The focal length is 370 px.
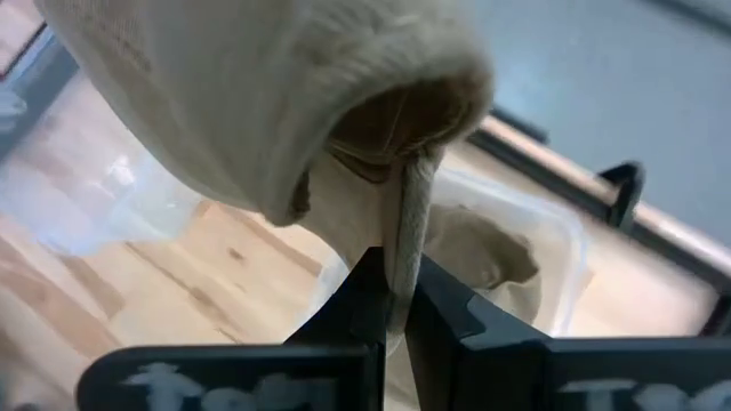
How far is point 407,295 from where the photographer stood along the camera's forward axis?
85 mm

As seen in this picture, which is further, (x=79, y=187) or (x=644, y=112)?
(x=644, y=112)

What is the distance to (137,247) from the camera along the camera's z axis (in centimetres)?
48.6

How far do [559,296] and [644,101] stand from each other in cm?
122.9

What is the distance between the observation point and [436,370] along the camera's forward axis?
2.74 inches

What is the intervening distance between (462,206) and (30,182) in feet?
1.947

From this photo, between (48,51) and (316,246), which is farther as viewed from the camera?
(48,51)

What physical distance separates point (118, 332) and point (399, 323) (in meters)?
0.515

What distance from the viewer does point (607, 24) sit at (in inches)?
49.14

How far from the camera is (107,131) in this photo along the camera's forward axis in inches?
20.56

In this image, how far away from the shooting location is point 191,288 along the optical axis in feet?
1.534

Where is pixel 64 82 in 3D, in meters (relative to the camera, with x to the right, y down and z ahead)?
(-0.441, -0.179, 0.543)

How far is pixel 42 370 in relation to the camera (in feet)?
1.541

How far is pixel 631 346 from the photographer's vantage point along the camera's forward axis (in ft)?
0.113

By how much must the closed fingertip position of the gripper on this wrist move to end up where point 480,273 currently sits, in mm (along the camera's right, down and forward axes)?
(96, 45, 227)

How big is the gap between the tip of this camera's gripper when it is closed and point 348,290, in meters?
0.035

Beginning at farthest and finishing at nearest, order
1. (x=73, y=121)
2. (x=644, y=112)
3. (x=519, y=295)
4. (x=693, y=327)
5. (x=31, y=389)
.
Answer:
(x=644, y=112), (x=73, y=121), (x=31, y=389), (x=693, y=327), (x=519, y=295)

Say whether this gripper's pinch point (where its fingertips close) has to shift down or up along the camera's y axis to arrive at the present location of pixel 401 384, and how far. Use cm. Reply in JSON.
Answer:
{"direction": "down", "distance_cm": 18.2}

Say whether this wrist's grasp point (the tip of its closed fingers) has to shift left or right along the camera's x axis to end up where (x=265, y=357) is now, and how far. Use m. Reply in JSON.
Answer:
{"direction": "left", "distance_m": 0.019}

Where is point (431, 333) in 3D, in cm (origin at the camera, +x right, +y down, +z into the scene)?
(1.3, 2.5, 7.2)

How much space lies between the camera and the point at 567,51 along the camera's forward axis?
1.244m

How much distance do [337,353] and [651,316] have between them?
498mm

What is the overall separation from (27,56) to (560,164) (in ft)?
2.477

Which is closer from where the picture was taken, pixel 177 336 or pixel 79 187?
pixel 177 336

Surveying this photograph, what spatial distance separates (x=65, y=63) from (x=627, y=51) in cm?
152.0

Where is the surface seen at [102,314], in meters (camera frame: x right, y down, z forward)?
(-0.336, 0.143, 0.475)

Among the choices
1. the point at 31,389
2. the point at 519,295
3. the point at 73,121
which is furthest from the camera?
the point at 73,121
